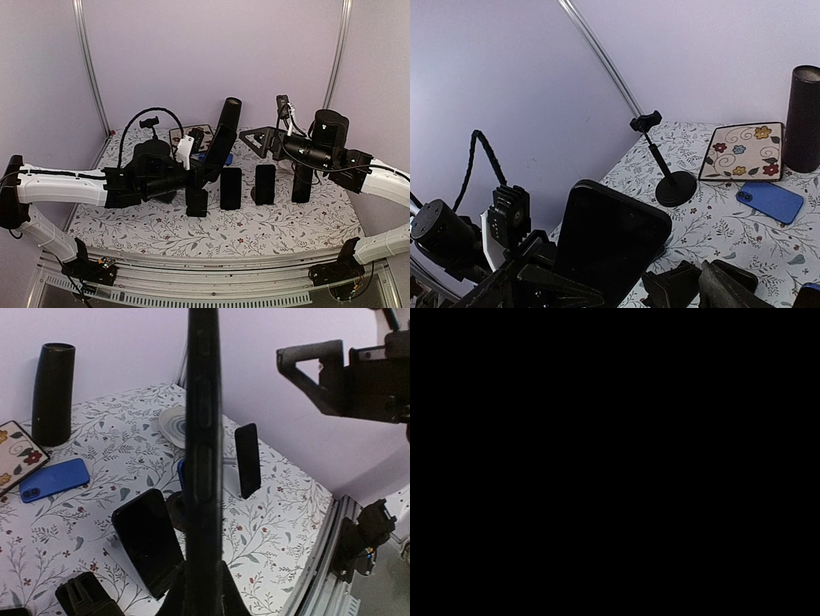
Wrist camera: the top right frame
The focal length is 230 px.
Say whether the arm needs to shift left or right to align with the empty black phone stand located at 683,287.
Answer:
right
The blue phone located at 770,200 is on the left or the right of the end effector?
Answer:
right
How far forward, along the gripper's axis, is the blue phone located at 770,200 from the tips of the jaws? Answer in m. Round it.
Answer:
0.25
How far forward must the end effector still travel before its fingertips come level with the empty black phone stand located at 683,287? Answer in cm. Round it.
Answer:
16
